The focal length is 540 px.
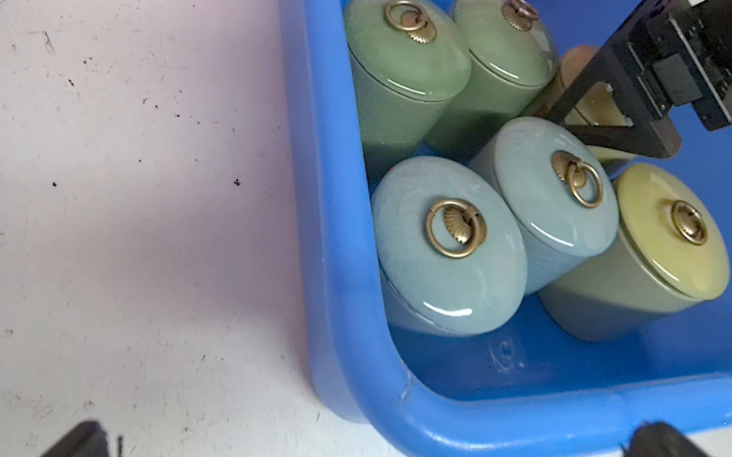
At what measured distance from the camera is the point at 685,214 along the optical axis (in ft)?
0.991

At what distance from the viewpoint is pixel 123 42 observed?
1.060 feet

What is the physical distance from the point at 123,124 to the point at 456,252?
20.0 cm

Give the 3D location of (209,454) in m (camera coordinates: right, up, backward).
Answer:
(-0.069, -0.091, -0.257)

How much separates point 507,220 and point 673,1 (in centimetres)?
13.8

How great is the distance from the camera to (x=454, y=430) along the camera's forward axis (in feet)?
0.552

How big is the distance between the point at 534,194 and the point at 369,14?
0.125 m

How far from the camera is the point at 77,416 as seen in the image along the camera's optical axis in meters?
0.243

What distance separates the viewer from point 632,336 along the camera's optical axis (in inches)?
15.06

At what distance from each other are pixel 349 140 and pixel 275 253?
12.6 centimetres

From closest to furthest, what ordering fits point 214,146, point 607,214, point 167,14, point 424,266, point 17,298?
1. point 424,266
2. point 17,298
3. point 607,214
4. point 214,146
5. point 167,14

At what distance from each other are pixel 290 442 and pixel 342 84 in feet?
0.531

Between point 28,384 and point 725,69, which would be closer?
point 28,384

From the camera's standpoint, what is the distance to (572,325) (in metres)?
0.355

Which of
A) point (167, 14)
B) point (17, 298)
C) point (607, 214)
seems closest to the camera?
point (17, 298)

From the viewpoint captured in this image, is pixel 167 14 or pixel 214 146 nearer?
pixel 214 146

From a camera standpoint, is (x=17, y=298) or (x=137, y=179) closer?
(x=17, y=298)

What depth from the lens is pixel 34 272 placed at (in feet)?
0.841

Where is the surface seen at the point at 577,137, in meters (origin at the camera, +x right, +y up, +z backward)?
(0.122, 0.051, -0.310)

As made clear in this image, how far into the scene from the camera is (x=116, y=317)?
26.3cm

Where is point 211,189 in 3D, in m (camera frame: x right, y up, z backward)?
(-0.087, 0.022, -0.307)

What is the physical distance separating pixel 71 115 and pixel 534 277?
0.263 m

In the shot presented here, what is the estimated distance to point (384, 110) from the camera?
11.45 inches
